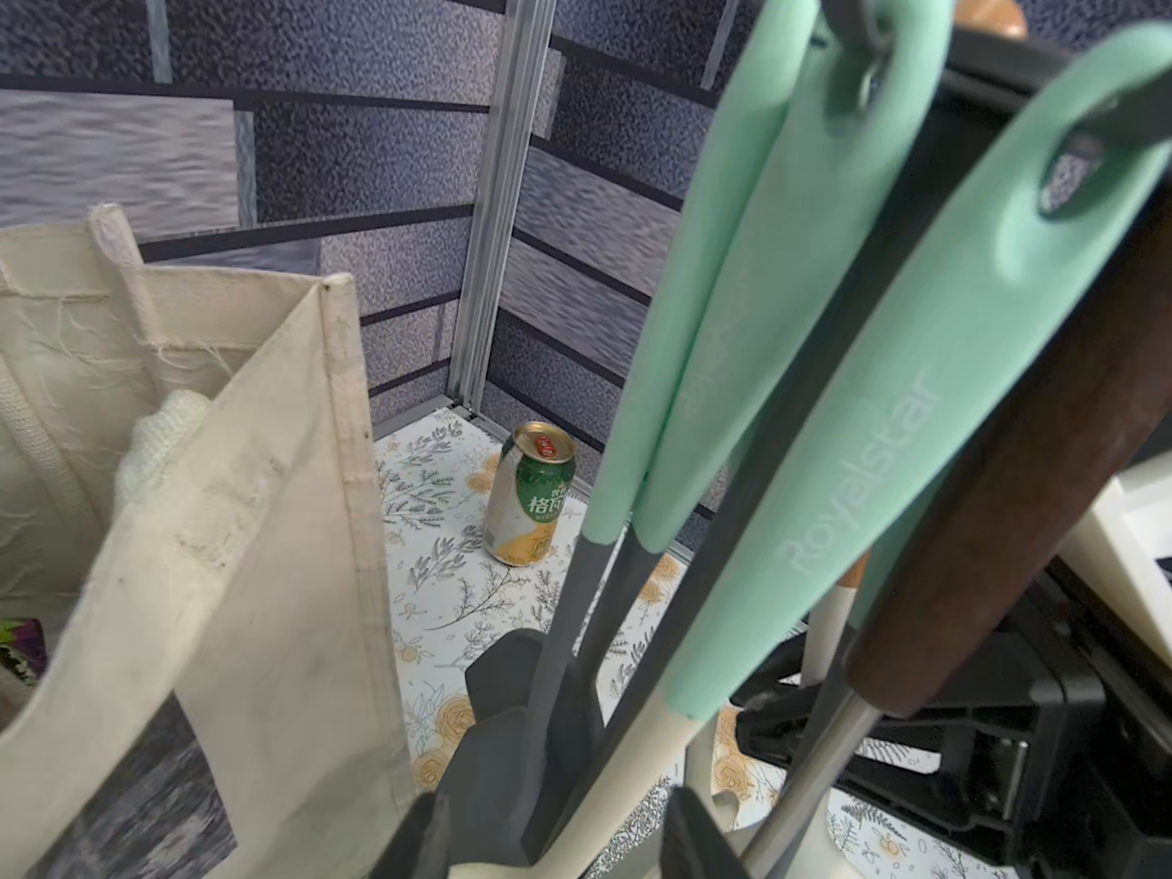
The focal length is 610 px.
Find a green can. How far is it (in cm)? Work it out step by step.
Location: (531, 495)
Opposite edges: (506, 564), (550, 424)
Apparent span = √((550 − 506)² + (564 − 424)²) = 147 px
True span ≈ 12.4 cm
Distance from the camera = focal length × true span ÷ apparent span = 610 × 12.4 ÷ 147 = 51.5 cm
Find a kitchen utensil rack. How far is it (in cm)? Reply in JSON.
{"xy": [984, 74], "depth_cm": 8.3}
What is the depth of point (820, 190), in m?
0.09
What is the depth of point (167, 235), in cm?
41.8
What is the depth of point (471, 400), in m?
0.81
